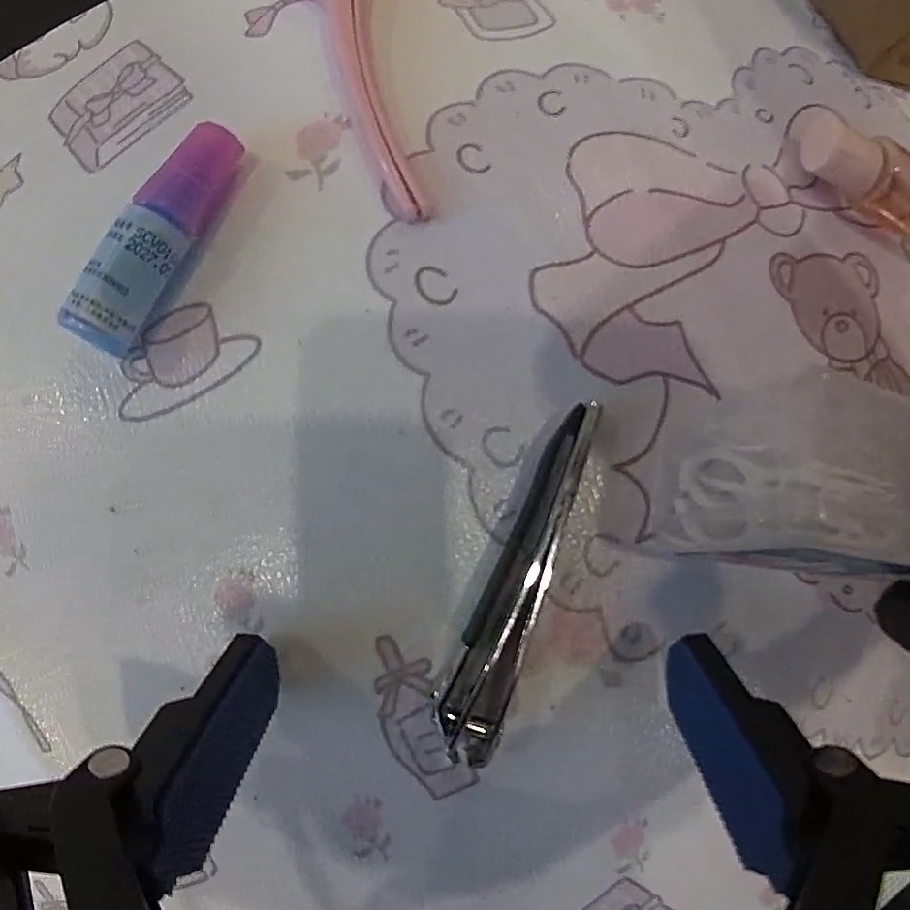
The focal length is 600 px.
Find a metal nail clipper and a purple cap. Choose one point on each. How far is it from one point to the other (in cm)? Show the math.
Metal nail clipper: pixel (517, 576), depth ≈ 11.3 cm
Purple cap: pixel (195, 170), depth ≈ 10.0 cm
Difference across the image ≈ 10.4 cm
Depth difference = 11.3 − 10.0 = 1.3 cm
Total distance = √(difference across the image² + depth difference²) = √(10.4² + 1.3²) = 10.5 cm
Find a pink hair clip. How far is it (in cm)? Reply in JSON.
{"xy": [358, 78], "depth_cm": 11.8}
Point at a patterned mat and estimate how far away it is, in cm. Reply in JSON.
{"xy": [71, 518], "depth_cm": 10.7}
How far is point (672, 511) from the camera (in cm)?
11.7
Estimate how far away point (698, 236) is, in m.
0.13
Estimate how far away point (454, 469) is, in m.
0.12
